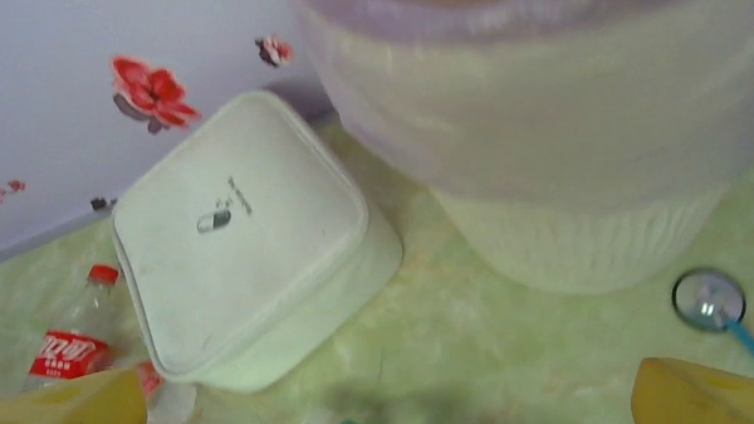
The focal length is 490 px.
Q1. Is the claim 'the stethoscope is not on the right side of the photo' correct?
A1. no

Q2. To remove the stethoscope from the shot by discarding one half, right or left, which half goes?
A2. right

Q3. To keep the part of the bin @ <538, 146> in the shot while discarding one half, right or left, which half goes?
A3. left

Q4. Turning the camera which way, left or right, would succeed in moving the bin @ <538, 146> toward the centre of the frame?
A4. right

